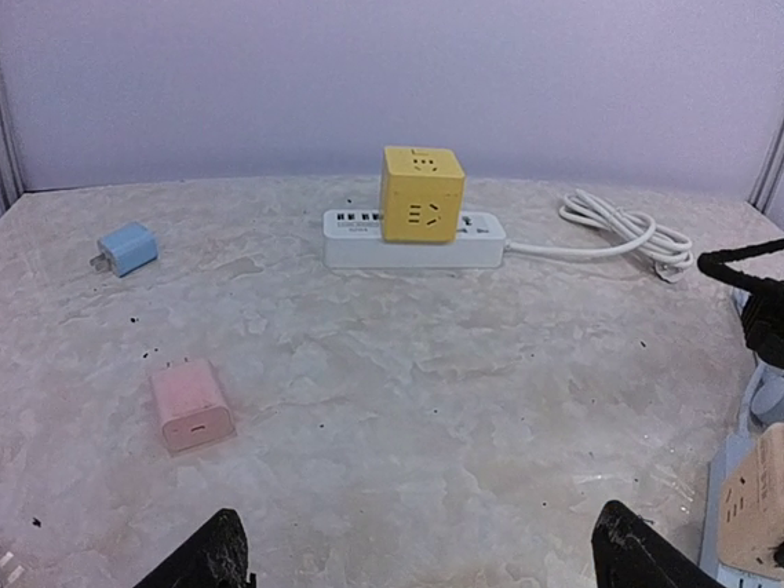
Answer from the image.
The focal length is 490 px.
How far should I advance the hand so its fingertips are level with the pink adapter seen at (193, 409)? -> 12.6 cm
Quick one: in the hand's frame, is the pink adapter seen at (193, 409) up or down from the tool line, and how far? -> 7.5 cm down
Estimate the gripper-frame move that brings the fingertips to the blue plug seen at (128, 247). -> 24.1 cm left, then 3.8 cm down, then 28.2 cm forward
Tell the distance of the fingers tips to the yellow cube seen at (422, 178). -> 29.7 cm
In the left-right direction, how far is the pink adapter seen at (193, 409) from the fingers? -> 11.9 cm left
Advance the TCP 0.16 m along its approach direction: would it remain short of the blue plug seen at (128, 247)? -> Yes
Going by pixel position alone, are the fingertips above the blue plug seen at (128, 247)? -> No
